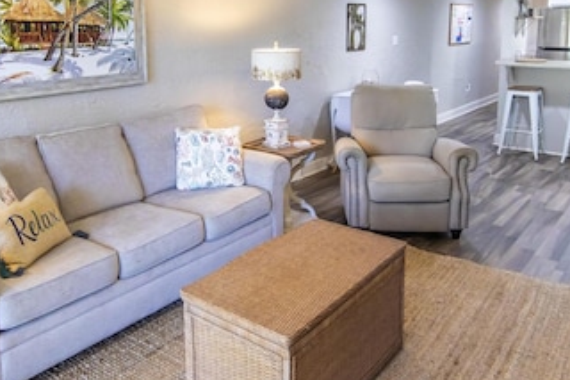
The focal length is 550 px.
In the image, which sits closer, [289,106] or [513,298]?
[513,298]

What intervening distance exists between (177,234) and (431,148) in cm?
224

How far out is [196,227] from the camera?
9.73ft

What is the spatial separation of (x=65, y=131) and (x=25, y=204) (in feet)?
2.64

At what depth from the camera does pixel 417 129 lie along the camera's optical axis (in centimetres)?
429

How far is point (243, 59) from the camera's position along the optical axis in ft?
14.5

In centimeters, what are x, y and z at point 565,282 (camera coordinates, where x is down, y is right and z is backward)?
(52, 161, -333)

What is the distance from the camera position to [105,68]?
3.36 meters

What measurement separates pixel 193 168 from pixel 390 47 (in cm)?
398

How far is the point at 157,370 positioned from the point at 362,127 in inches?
99.2

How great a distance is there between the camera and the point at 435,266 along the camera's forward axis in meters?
3.49

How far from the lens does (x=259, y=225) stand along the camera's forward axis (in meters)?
3.44

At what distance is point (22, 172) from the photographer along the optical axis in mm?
2792

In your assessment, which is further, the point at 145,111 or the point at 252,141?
the point at 252,141

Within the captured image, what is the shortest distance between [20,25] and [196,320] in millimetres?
1928

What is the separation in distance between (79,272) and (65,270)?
0.06 metres

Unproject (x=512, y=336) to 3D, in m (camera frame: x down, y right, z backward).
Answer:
(0.68, 1.08, -2.79)

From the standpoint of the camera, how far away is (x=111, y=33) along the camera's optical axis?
3325mm

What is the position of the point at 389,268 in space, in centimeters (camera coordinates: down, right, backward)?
(32, 44, -241)

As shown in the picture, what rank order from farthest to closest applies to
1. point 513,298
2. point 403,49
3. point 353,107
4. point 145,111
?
point 403,49, point 353,107, point 145,111, point 513,298

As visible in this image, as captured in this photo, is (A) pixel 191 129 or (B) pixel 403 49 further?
(B) pixel 403 49

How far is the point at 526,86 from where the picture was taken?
614cm

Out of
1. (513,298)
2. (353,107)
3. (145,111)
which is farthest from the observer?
(353,107)
